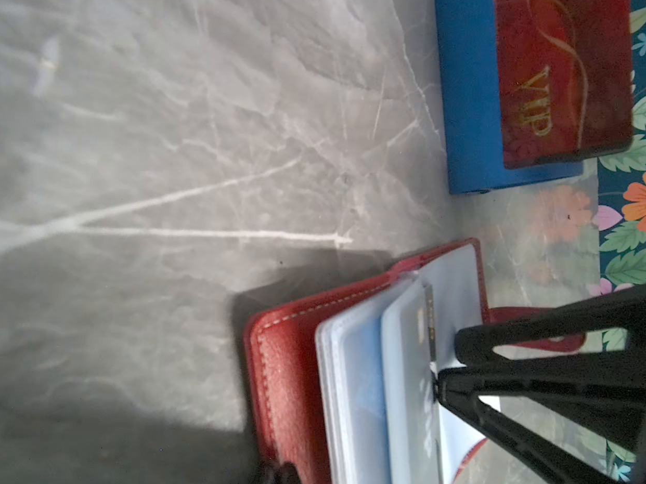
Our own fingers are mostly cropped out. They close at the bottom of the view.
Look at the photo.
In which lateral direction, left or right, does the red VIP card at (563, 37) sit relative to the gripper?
Right

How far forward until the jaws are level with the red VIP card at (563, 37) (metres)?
About 0.122 metres

